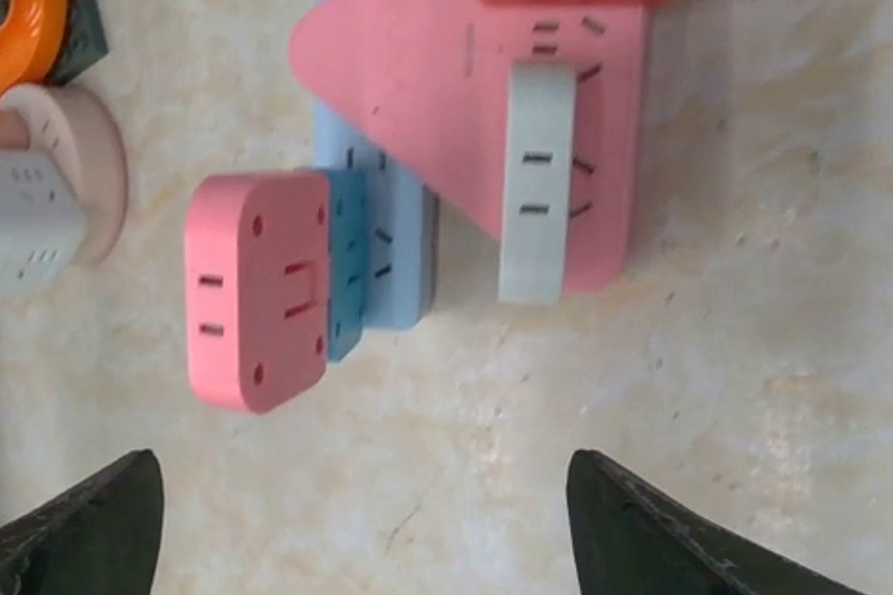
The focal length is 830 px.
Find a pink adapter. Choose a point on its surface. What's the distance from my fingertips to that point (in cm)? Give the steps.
Where the fingertips would meet: at (365, 461), depth ≈ 14.9 cm
Pink adapter: at (254, 218), depth ≈ 21.3 cm
Forward = object depth − fingertip depth = 21.3 − 14.9 = 6.4 cm
Right of the fingertips ≈ -3.0 cm
Down from the fingertips ≈ -5.4 cm
Straight-line distance = √(forward² + right² + down²) = √(6.4² + (-3.0)² + (-5.4)²) = 8.9 cm
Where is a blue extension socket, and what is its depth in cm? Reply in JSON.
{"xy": [401, 275], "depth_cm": 31.3}
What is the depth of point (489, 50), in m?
0.260
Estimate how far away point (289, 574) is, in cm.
41.9
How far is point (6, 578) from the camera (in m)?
0.086
